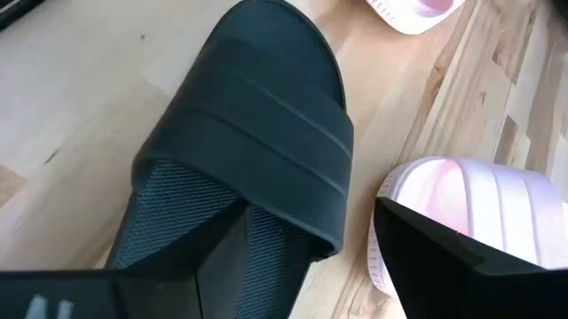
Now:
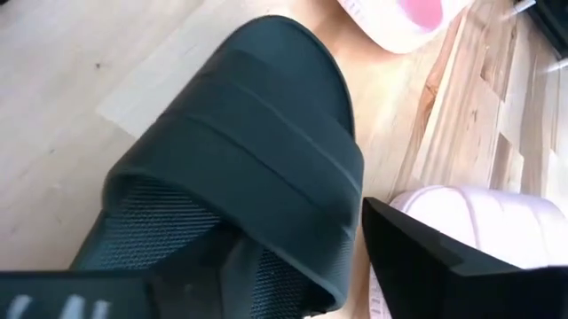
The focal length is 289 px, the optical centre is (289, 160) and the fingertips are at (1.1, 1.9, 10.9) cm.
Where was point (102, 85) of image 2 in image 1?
[146, 53]
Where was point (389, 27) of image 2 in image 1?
[401, 8]
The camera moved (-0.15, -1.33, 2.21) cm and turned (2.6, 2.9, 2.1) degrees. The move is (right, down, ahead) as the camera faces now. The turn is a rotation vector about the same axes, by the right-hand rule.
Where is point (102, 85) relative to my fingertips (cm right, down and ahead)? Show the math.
Match in image 1: (146, 53)
Lens distortion: small
Without the rotation = (146, 53) rotated by (-2.6, -2.9, -2.1) degrees = (126, 71)
Disparity in x = 126 - 102 = 24 px
Pixels from centre = 126 - 289 = -163 px
Depth = (focal length · move right - pixels from centre · move ahead) / disparity = (289 · (-0.15) - (-163) · 2.21) / 24 = (-43.35 - (-360.23)) / 24 = 316.88 / 24 = 13.2 cm
Right of the camera ≈ -8.7 cm
Down from the camera ≈ -3.5 cm
From the fingertips = (right, down, depth) - fingertips = (-8.7, -3.5, 13.2) - (1.1, 1.9, 10.9) = (-9.8, -5.4, 2.3) cm
Between the fingers? no
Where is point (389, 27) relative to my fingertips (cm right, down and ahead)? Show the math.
Match in image 1: (401, 8)
Lens distortion: small, but the shift is too small to rely on once the turn is undone
Depth by eye ≈ 20.6 cm
Right of the camera = (x - centre x) · depth / focal length = (389 - 289) · 20.6 / 289 = 7.1 cm
Down from the camera = (y - centre y) · depth / focal length = (27 - 160) · 20.6 / 289 = -9.5 cm
From the fingertips = (right, down, depth) - fingertips = (7.1, -9.5, 20.6) - (1.1, 1.9, 10.9) = (6.0, -11.4, 9.7) cm
Between the fingers? no
